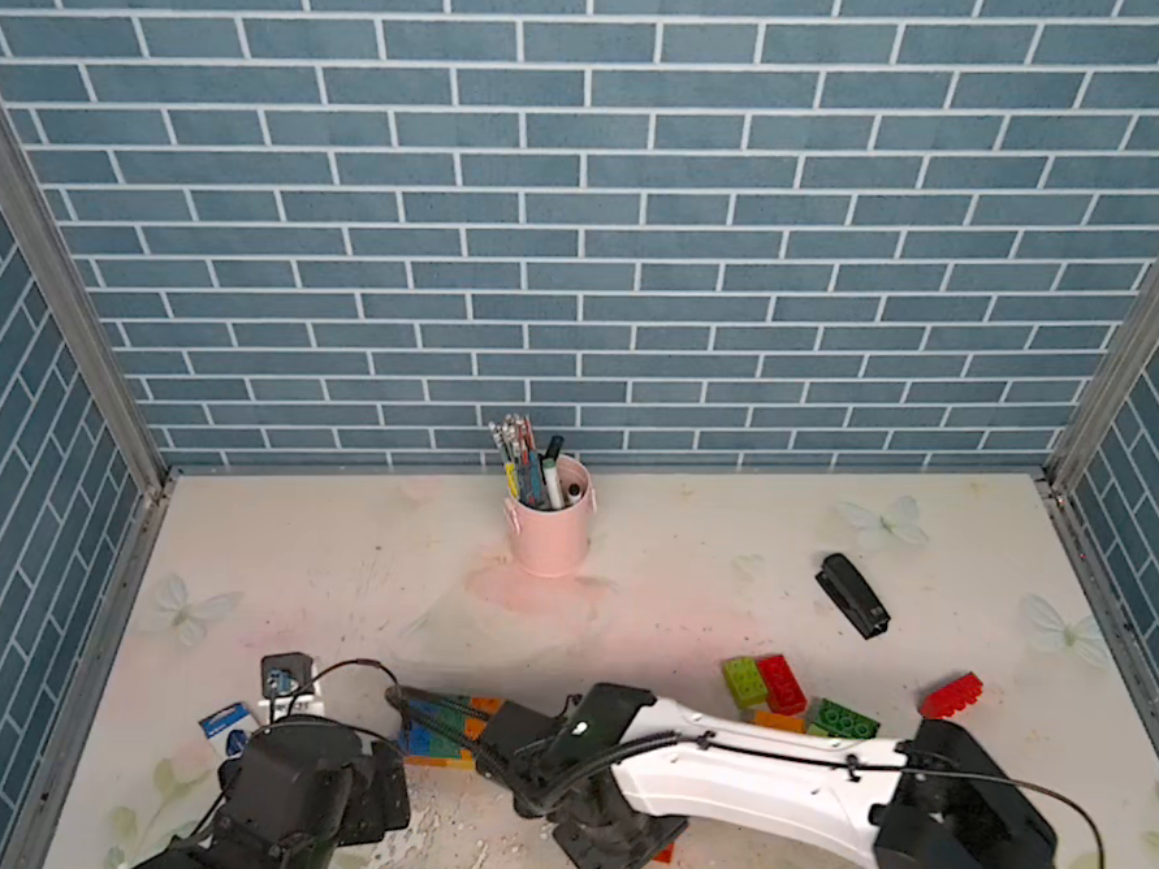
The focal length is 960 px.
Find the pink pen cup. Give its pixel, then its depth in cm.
(550, 541), 108.9 cm
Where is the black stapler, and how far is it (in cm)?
(868, 617), 106.7 cm
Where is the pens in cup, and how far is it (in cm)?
(543, 489), 106.9 cm
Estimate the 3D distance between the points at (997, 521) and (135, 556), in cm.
108.8
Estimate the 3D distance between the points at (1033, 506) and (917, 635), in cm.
27.5
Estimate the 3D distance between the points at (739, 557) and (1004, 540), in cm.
33.9
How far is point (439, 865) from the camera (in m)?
0.904
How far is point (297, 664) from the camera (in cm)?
67.3
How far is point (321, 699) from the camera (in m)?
0.689
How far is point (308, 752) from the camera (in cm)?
56.7
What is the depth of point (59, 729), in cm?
105.2
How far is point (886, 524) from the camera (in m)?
1.189
